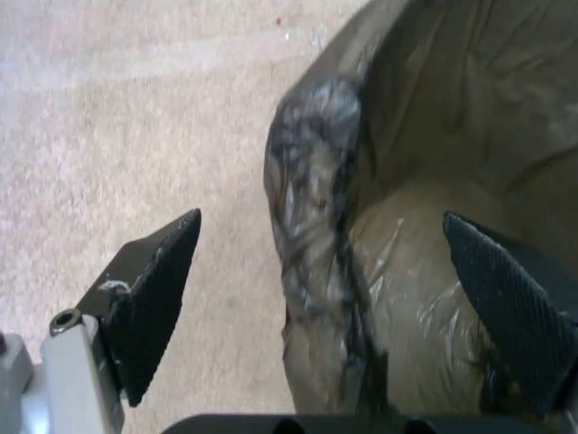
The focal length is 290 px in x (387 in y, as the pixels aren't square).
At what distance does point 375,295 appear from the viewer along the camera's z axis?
329mm

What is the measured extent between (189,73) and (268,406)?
34.0 centimetres

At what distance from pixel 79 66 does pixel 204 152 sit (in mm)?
201

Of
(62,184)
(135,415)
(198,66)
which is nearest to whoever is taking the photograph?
(135,415)

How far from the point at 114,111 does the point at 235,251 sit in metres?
0.217

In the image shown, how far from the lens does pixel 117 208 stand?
0.356 metres

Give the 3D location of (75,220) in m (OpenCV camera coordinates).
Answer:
(-0.254, 0.000, 0.349)

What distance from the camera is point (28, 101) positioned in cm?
37.6

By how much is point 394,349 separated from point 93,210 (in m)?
0.372

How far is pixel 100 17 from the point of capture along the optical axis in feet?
1.405

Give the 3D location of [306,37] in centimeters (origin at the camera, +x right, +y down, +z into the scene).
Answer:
(2.9, -21.0, 44.9)

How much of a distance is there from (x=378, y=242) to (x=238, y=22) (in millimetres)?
325

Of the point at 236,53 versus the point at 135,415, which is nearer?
the point at 135,415

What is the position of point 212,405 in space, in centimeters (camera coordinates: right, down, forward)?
(-7.8, 14.3, 30.1)

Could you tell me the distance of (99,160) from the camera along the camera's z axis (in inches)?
14.48

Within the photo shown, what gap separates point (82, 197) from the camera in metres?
0.355

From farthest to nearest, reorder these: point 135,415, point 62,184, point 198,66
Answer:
point 198,66 > point 62,184 > point 135,415

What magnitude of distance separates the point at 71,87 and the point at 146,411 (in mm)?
328

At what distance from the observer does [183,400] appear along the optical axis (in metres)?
0.304

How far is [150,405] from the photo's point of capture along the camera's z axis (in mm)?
303

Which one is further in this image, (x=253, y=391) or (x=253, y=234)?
(x=253, y=234)

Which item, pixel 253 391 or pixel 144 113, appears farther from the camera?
pixel 144 113

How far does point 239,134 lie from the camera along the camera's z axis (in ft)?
1.296
